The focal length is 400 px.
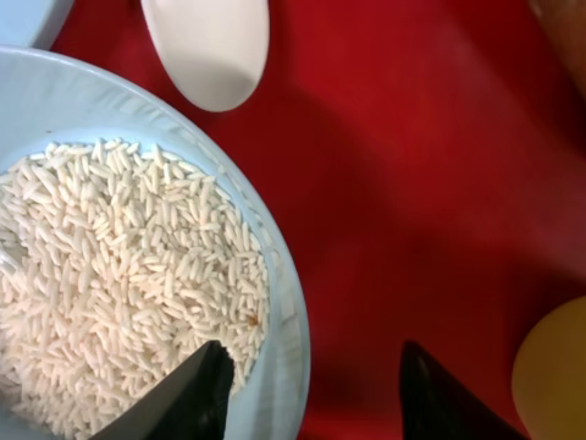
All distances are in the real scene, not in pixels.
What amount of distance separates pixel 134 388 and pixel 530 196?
134 mm

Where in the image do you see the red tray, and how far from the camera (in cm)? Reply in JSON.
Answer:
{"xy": [414, 183], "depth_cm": 11.9}

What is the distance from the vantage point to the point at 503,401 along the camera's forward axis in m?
0.131

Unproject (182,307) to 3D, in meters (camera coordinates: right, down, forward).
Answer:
(-0.032, 0.025, 0.117)

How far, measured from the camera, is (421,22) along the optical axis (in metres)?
0.111

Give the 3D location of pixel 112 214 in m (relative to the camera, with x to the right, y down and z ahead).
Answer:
(-0.050, -0.002, 0.113)

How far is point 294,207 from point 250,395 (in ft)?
0.187

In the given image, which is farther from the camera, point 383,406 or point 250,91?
point 383,406

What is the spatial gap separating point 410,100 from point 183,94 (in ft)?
0.210

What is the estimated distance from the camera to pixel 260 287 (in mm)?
114

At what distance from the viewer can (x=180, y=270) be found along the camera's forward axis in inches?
4.54

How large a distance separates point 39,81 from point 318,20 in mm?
71

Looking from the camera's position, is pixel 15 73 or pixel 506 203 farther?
pixel 506 203

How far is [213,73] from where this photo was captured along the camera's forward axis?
10.7 cm

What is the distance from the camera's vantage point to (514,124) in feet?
0.378

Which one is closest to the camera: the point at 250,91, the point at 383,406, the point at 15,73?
the point at 15,73

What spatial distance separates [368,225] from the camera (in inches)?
4.78

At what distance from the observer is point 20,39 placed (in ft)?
0.350
